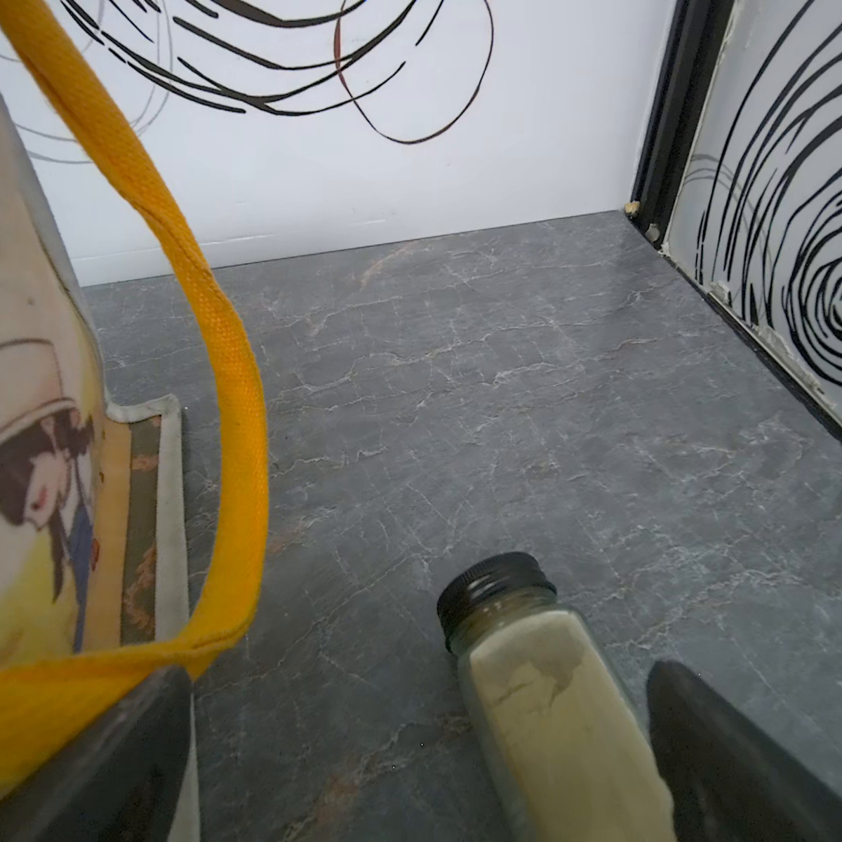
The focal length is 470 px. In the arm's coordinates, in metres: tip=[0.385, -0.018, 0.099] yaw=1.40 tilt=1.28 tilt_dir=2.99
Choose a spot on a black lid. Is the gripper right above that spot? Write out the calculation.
Black lid: pixel (511, 571)
Where the gripper would land: (434, 793)
Gap right in the picture ≈ 0.028 m
Gap up in the picture ≈ 0.049 m
Picture right, in the arm's axes = (cos(yaw), sin(yaw)) = (cos(1.40), sin(1.40)) = (0.170, 0.985)
Picture up, in the arm's axes = (-sin(yaw), cos(yaw)) = (-0.985, 0.170)
Move = gap right · picture right + gap up · picture up = 0.028 · (0.170, 0.985) + 0.049 · (-0.985, 0.170) = (-0.044, 0.036) m
Target = tip + move = (0.385, -0.018) + (-0.044, 0.036) = (0.341, 0.018) m
Length of the move = √((-0.044)² + 0.036²) = 0.057 m
Lined up (within 0.02 m)? 0.057 ≥ 0.02, so no
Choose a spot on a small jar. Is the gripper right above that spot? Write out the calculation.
Small jar: pixel (582, 787)
Where the gripper would land: (434, 793)
Gap right in the picture ≈ 0.040 m
Gap up in the picture ≈ -0.006 m
Picture right, in the arm's axes = (cos(yaw), sin(yaw)) = (cos(1.40), sin(1.40)) = (0.170, 0.985)
Picture up, in the arm's axes = (-sin(yaw), cos(yaw)) = (-0.985, 0.170)
Move = gap right · picture right + gap up · picture up = 0.040 · (0.170, 0.985) + (-0.006) · (-0.985, 0.170) = (0.013, 0.038) m
Target = tip + move = (0.385, -0.018) + (0.013, 0.038) = (0.398, 0.020) m
Length of the move = √(0.013² + 0.038²) = 0.040 m
Lined up (within 0.02 m)? 0.040 ≥ 0.02, so no
